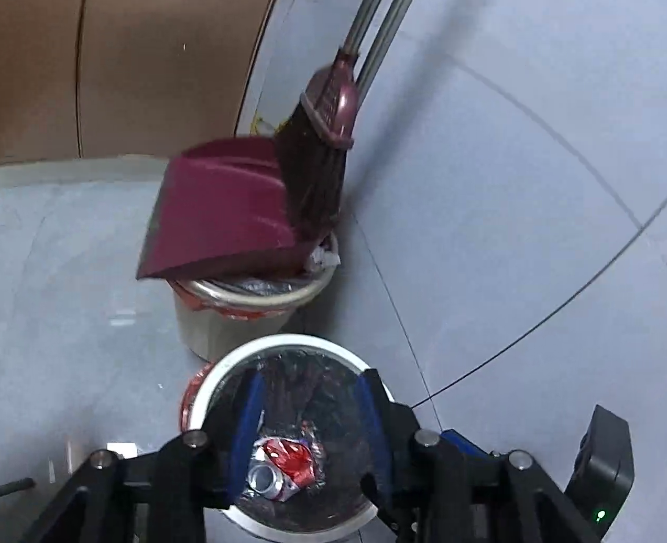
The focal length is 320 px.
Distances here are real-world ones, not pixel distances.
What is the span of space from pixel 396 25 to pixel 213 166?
0.354 metres

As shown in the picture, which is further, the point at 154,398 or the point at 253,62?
the point at 253,62

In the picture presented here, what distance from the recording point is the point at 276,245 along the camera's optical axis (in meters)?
0.365

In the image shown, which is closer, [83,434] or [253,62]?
[83,434]

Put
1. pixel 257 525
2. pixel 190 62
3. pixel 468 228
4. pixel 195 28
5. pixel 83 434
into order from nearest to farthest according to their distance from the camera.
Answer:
pixel 257 525, pixel 468 228, pixel 83 434, pixel 195 28, pixel 190 62

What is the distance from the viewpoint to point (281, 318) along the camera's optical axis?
43.9cm

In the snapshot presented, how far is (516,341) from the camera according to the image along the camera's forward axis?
10.42 inches

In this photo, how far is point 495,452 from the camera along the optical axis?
0.862 feet

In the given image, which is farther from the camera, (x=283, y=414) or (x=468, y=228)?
(x=283, y=414)

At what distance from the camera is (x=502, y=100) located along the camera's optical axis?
0.264 metres

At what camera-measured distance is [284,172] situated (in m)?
0.446

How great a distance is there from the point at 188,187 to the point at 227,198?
0.062 metres

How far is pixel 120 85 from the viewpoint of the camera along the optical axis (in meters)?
0.558

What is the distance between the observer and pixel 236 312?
0.380 metres

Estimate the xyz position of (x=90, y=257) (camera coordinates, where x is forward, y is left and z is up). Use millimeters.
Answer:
(595, 562, 42)

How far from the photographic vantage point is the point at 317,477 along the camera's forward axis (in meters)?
0.414

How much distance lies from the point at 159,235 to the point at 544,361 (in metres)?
0.448

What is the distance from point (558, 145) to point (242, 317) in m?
0.392

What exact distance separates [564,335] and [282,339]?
0.303m

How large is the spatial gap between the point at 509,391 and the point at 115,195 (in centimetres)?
96.6

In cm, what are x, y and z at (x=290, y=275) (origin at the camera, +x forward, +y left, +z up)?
(41.8, 5.7, -0.5)

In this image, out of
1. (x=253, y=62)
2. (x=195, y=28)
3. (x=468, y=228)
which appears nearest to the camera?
(x=468, y=228)

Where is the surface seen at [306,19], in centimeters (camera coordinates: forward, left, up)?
(46.0, 4.0, 46.7)
